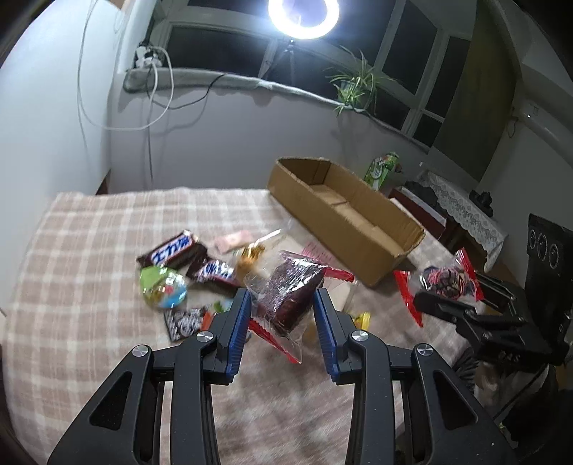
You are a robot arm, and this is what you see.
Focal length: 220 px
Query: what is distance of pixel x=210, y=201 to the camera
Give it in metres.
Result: About 0.319 metres.
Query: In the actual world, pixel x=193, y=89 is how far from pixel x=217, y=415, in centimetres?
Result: 71.6 centimetres or so.
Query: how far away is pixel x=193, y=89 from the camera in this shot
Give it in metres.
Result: Looks like 0.501 metres.
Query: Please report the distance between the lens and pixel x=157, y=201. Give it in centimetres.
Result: Its depth is about 28.1 centimetres.
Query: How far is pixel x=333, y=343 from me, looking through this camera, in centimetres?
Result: Approximately 7.6 centimetres.
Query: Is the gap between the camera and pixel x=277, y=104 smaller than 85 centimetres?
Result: yep
